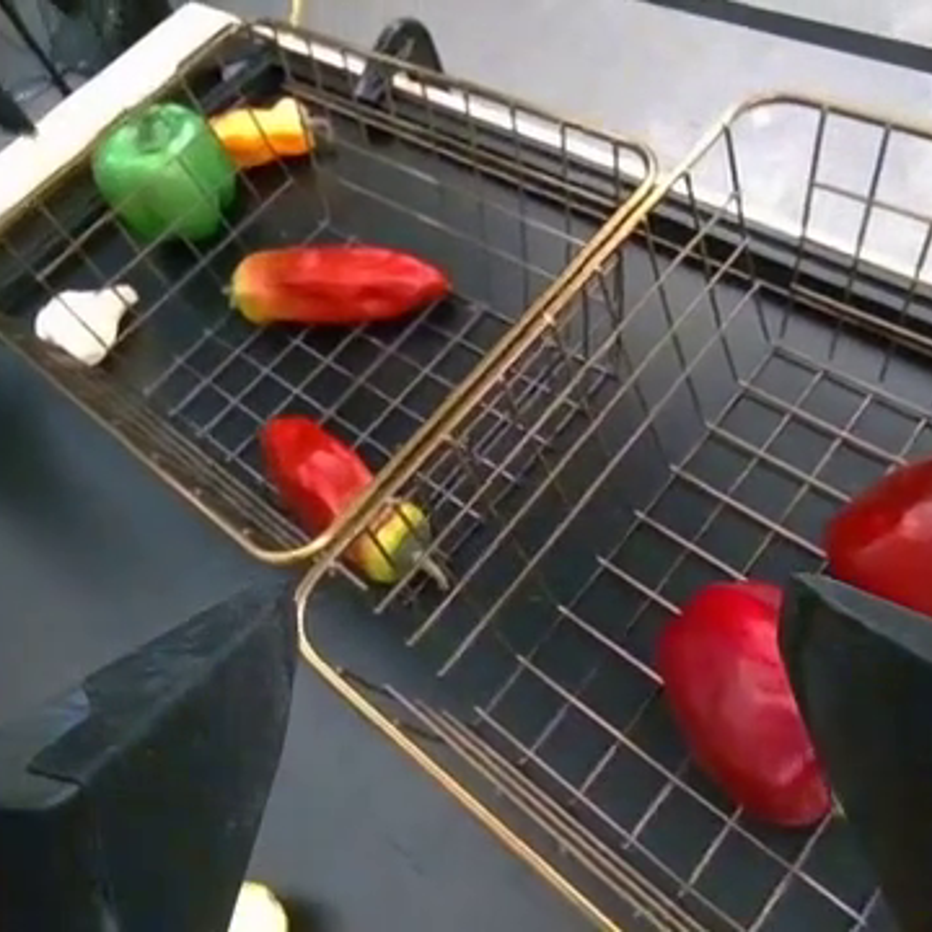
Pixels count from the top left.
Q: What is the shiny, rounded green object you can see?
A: It is a green bell pepper.
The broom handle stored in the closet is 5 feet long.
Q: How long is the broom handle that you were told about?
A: 5 feet
Q: How wide is the red pepper @ column 340, row 286, for grasping purposes, in centimetres? Tell me briefly.
A: I'd put it at 4.6 centimeters.
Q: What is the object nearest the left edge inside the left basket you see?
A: A garlic bulb
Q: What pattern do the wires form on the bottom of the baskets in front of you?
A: A criss-cross grid
Q: What does the red pepper @ column 340, row 286 measure lengthwise, in centimetres? Tell me briefly.
A: around 12.8 centimeters
